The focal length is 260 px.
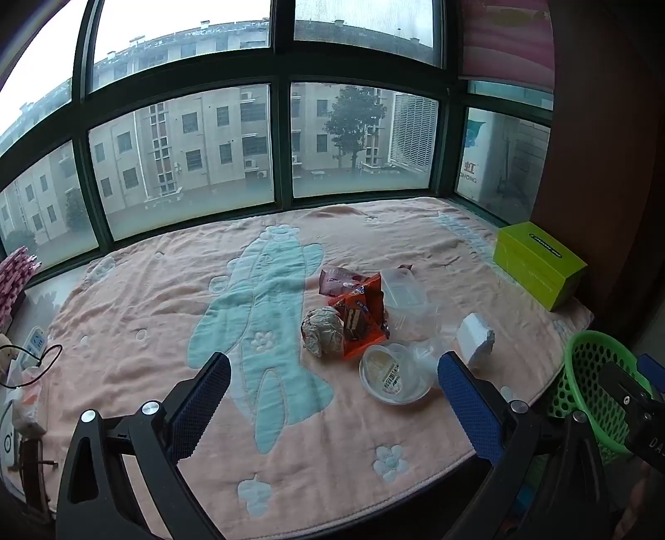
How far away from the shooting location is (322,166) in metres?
0.752

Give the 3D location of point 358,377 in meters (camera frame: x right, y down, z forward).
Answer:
(0.033, 0.120, 0.308)

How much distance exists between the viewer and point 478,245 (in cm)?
60.3

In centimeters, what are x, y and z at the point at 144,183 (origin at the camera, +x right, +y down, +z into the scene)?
(-55.1, -29.3, 56.2)

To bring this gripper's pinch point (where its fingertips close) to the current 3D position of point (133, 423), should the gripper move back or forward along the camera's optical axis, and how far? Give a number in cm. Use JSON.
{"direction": "back", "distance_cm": 7.9}

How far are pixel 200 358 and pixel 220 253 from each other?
11.58 inches

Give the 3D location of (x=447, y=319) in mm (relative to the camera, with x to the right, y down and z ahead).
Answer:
(190, 60, 388)

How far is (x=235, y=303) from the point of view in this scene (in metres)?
0.418

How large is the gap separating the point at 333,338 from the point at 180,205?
0.644 m

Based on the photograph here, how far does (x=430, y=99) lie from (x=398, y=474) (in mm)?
1052

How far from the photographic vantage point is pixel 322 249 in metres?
0.563

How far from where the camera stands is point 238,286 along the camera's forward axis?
457 millimetres

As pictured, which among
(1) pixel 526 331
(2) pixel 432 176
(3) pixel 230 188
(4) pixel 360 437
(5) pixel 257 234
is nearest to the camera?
(4) pixel 360 437

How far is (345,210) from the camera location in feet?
2.421

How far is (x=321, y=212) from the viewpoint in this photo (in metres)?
0.722

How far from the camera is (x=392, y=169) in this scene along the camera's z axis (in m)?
0.849

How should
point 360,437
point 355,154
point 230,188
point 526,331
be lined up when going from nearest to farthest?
1. point 360,437
2. point 526,331
3. point 230,188
4. point 355,154

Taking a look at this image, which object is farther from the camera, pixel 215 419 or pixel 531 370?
pixel 531 370

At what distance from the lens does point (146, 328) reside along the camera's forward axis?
0.355 meters

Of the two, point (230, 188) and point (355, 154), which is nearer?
point (230, 188)

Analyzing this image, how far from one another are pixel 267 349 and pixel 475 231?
2.164ft

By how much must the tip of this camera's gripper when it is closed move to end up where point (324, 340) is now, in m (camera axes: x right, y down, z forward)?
(-0.009, 0.039, 0.189)

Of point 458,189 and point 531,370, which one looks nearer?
point 531,370

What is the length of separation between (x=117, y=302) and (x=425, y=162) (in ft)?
3.531

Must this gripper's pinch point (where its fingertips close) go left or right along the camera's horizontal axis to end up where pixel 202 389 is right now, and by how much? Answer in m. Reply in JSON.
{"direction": "left", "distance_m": 0.048}

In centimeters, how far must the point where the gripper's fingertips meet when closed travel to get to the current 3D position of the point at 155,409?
9.0

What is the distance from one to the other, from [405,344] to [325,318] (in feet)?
0.398
